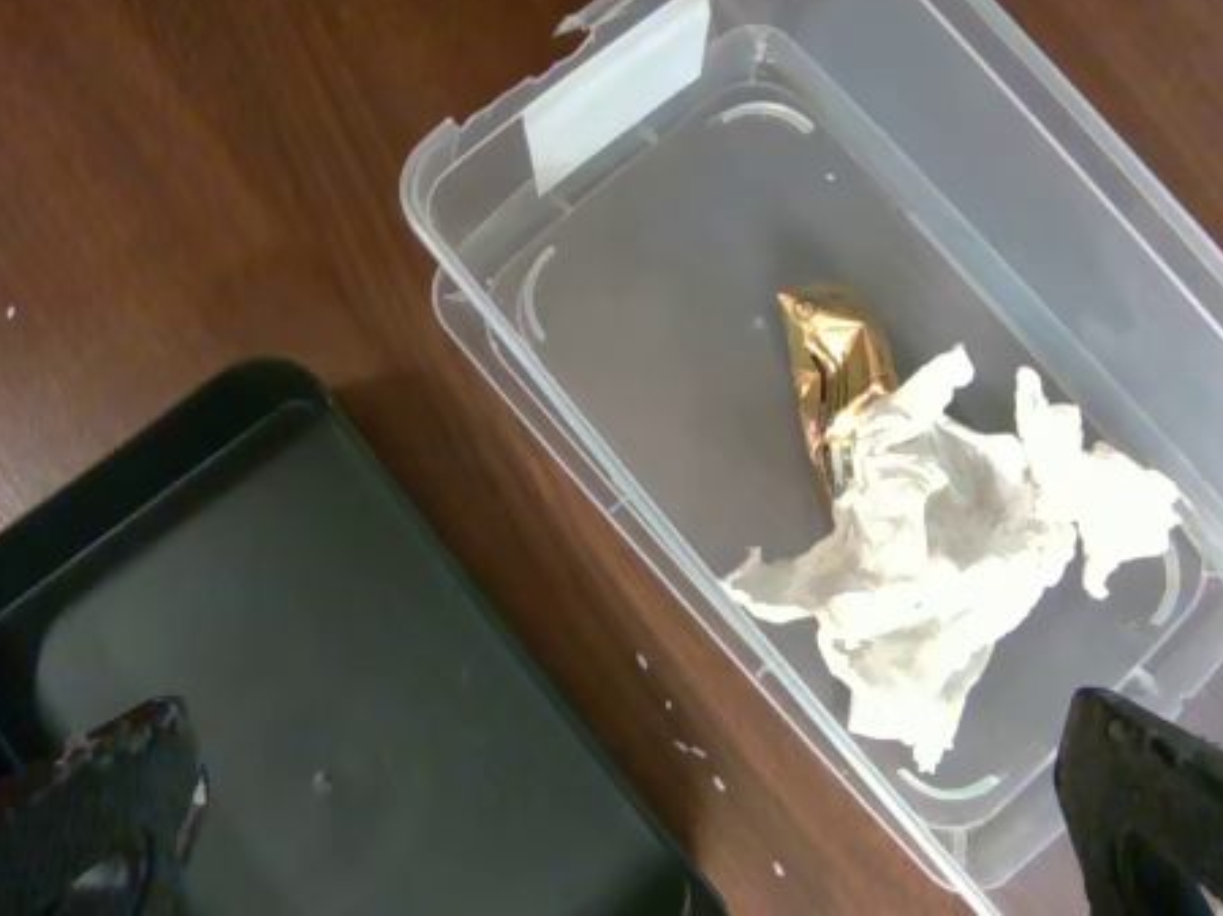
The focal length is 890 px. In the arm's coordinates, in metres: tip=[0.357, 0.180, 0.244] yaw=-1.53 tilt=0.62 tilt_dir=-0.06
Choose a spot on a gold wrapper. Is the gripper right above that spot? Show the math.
Gold wrapper: pixel (838, 346)
Spot straight below the gripper: (590, 616)
Error right in the image: about 0.090 m
Error up in the image: about 0.101 m
Image right, in the arm's axes = (cos(yaw), sin(yaw)) = (cos(-1.53), sin(-1.53)) = (0.041, -0.999)
Image up, in the arm's axes = (-sin(yaw), cos(yaw)) = (0.999, 0.041)
Move = error right * image right + error up * image up = 0.090 * (0.041, -0.999) + 0.101 * (0.999, 0.041) = (0.105, -0.086) m
Target = tip + move = (0.357, 0.180) + (0.105, -0.086) = (0.462, 0.094) m
Distance to move = sqrt(0.105^2 + (-0.086)^2) = 0.136 m
Lined up (within 0.02 m)? 0.136 >= 0.02, so no
